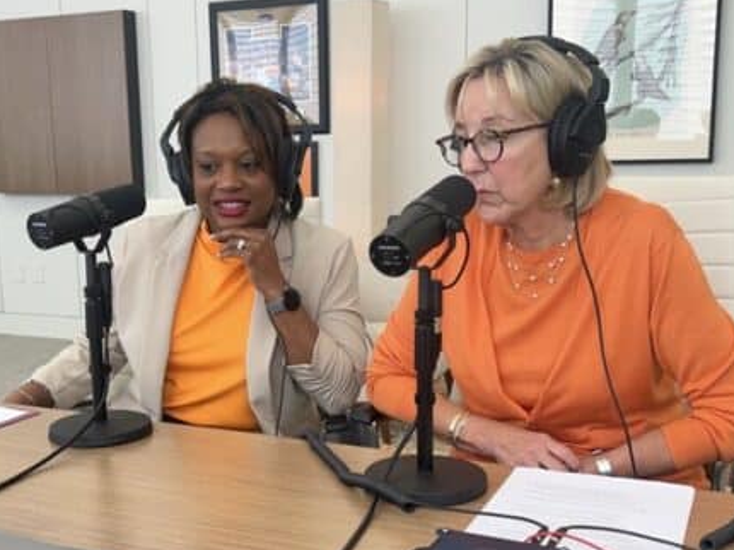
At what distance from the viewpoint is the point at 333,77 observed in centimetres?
432

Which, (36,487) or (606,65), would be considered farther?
(606,65)

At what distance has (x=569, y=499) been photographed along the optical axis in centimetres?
113

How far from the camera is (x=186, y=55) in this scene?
15.5ft

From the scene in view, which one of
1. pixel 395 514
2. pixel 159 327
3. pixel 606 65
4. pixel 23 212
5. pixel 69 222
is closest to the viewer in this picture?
pixel 395 514

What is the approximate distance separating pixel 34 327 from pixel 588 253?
4278mm

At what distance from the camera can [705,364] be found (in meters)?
1.44

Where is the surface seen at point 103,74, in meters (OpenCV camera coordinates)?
(-1.34, -1.02, 4.76)

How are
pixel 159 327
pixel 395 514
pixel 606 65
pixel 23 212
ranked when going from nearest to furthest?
pixel 395 514 → pixel 159 327 → pixel 606 65 → pixel 23 212

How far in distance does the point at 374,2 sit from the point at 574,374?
9.60ft

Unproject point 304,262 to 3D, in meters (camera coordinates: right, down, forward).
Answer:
(-0.12, -0.02, 1.75)

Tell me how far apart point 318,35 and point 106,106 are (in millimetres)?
1190

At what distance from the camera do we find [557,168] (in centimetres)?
146

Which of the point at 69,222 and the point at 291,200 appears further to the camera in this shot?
the point at 291,200

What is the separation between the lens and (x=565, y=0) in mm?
3992

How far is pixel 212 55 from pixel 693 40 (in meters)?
2.20

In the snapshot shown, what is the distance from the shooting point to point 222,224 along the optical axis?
1726 mm

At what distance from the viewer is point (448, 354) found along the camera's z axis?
1.60m

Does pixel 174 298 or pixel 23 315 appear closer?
pixel 174 298

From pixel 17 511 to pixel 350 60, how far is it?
327 cm

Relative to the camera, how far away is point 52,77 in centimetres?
486

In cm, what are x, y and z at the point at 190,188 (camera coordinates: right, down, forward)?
(-34, -16, 177)

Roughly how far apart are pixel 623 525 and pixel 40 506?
27.3 inches
